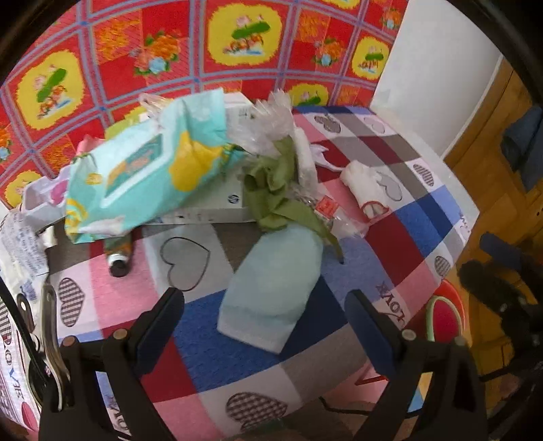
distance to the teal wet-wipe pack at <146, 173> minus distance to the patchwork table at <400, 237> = -0.070m
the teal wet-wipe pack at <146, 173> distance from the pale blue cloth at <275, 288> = 0.147m
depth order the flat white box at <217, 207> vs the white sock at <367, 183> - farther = the white sock
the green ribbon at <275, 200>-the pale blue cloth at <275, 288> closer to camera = the pale blue cloth
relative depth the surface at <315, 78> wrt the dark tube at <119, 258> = 0.153m
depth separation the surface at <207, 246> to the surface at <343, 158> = 0.091m
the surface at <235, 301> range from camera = 0.158m
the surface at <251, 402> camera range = 0.126m
